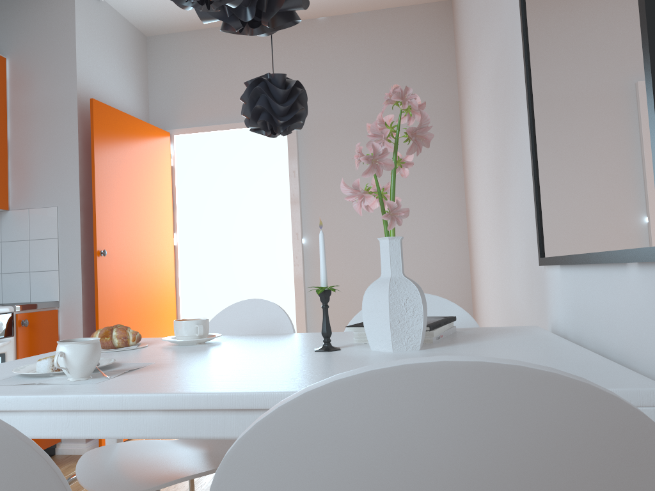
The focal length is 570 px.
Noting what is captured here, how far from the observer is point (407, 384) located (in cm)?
44

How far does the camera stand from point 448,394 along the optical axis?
1.43 feet

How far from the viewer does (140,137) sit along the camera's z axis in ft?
12.3

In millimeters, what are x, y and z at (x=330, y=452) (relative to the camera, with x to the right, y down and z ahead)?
(16, 174, 462)

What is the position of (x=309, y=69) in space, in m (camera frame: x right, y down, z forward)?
(-0.01, -1.20, 4.02)

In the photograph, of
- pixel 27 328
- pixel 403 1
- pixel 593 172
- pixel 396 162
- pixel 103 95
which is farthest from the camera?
pixel 403 1

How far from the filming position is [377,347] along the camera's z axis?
1191mm

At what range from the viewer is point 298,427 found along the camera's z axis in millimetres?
462

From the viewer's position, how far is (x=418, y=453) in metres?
0.45

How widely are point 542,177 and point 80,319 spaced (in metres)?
2.69

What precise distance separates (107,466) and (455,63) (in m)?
3.30

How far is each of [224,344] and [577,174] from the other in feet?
3.02

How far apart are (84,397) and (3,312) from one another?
7.50 feet

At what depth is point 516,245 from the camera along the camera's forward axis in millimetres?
1940

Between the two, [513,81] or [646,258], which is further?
[513,81]

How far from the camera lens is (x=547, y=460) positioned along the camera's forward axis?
1.47 feet

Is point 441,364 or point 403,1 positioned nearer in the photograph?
point 441,364

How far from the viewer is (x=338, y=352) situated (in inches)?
47.4

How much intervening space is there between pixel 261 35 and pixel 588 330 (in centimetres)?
101

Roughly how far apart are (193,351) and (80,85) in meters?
2.57

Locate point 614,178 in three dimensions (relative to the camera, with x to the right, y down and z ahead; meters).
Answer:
(0.50, -0.10, 0.93)

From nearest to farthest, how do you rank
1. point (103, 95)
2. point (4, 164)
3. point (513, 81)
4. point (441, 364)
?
point (441, 364), point (513, 81), point (4, 164), point (103, 95)
